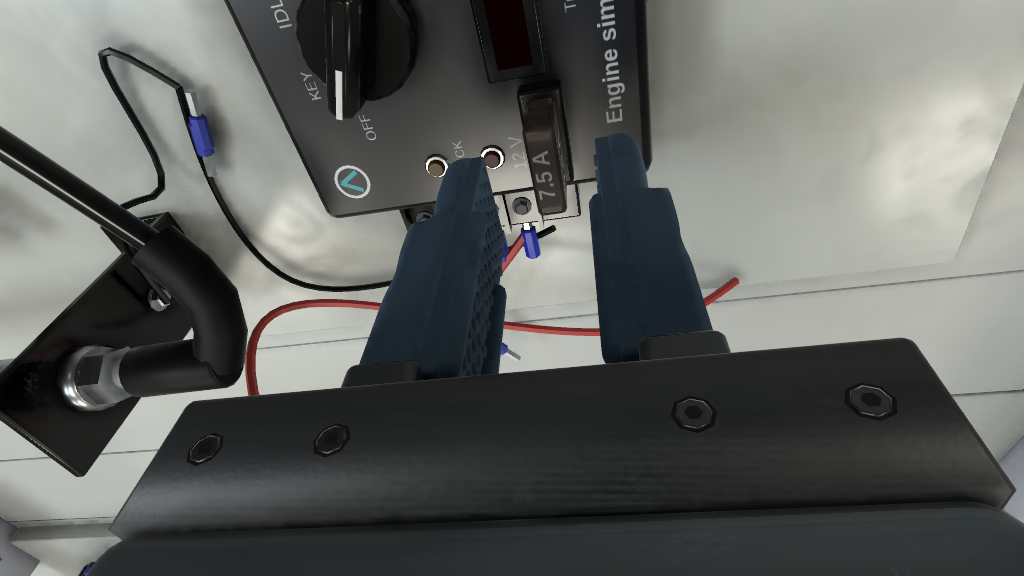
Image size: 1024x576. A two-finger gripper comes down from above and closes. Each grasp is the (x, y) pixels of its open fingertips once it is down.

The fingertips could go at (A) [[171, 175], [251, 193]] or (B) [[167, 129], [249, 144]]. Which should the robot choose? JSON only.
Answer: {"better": "B", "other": "finger_hits_object"}

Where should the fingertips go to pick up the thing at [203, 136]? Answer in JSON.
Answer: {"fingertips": [[137, 195], [190, 73]]}

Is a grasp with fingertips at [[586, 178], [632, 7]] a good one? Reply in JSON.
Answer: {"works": false, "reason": "slips"}

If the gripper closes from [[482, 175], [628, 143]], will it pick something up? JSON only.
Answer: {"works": true}

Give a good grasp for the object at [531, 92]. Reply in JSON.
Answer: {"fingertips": [[498, 147], [600, 126]]}

